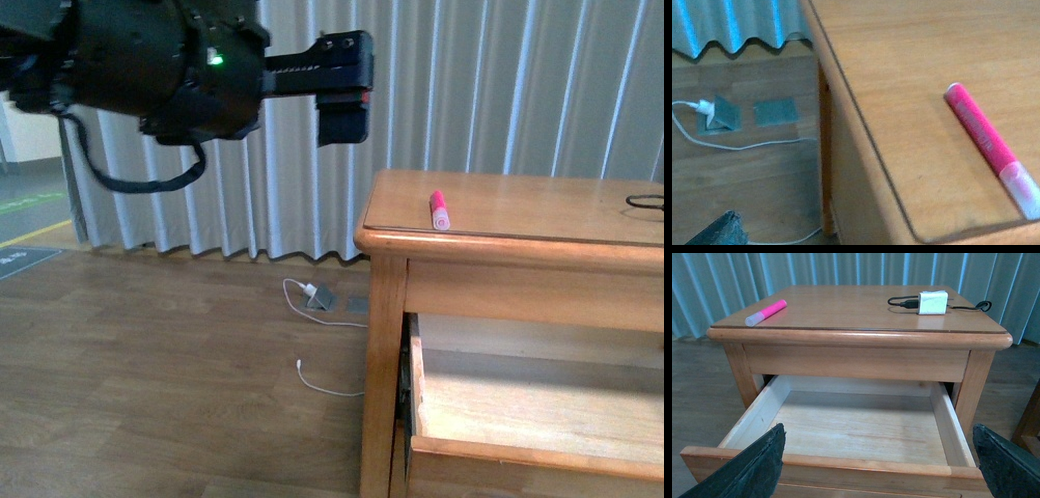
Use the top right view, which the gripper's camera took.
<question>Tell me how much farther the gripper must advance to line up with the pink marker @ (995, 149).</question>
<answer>16.9 centimetres.</answer>
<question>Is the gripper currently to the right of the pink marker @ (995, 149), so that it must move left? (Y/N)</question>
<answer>N.</answer>
